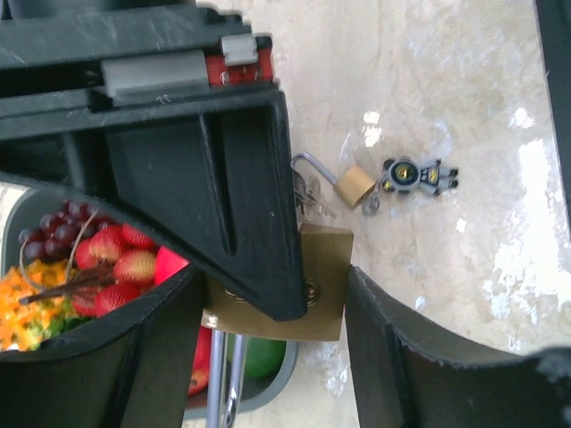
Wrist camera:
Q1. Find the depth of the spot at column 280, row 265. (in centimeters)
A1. 12.7 cm

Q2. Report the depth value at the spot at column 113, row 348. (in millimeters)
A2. 72 mm

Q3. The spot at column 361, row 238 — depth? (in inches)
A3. 12.4 in

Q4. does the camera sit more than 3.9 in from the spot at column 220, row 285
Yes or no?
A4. yes

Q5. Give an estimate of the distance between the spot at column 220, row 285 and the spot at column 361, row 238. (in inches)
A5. 7.7 in

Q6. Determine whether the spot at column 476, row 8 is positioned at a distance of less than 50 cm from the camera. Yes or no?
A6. yes

